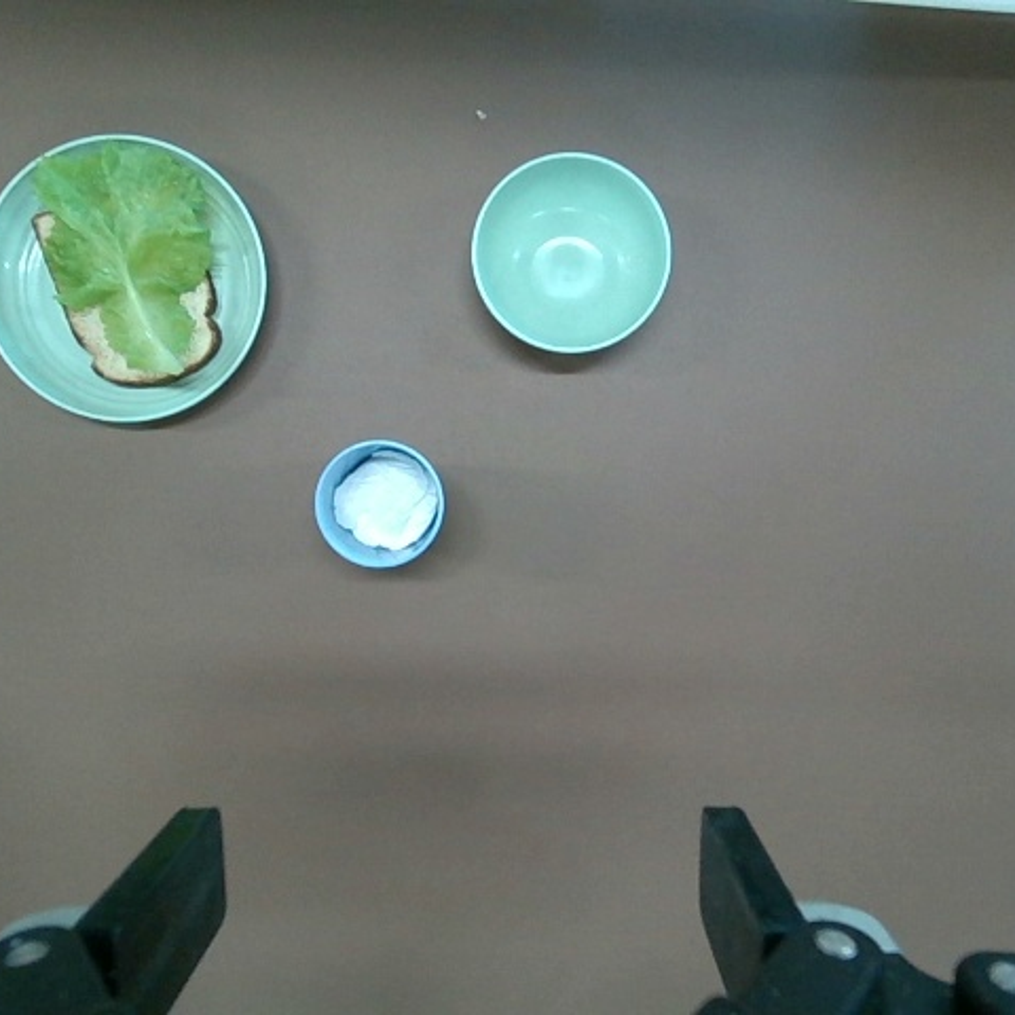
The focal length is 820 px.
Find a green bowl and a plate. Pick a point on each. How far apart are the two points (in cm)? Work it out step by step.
Green bowl: pixel (574, 231), depth ≈ 59.2 cm
Plate: pixel (24, 316), depth ≈ 57.9 cm
Difference across the image ≈ 39.7 cm
Depth difference = 59.2 − 57.9 = 1.3 cm
Distance = √(difference across the image² + depth difference²) = √(39.7² + 1.3²) = 39.7 cm
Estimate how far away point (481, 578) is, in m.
0.61
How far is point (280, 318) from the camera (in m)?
0.60
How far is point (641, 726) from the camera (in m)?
0.62
